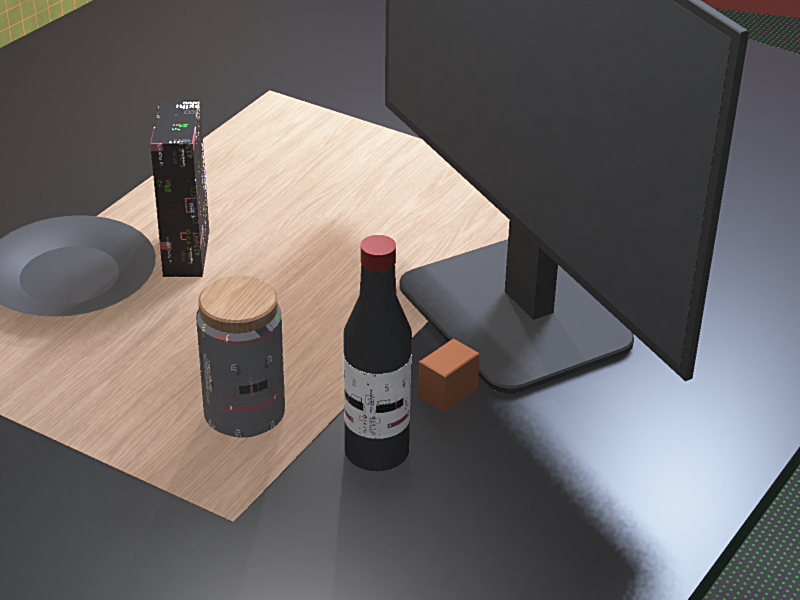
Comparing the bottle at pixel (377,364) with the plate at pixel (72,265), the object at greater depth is the plate.
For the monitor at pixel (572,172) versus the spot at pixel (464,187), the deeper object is the spot at pixel (464,187).
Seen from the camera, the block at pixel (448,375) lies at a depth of 148 centimetres.
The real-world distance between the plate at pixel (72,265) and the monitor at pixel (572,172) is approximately 57 centimetres.
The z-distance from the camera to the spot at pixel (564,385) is 154 centimetres.
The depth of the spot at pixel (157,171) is 159 centimetres.
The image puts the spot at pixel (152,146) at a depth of 157 centimetres.
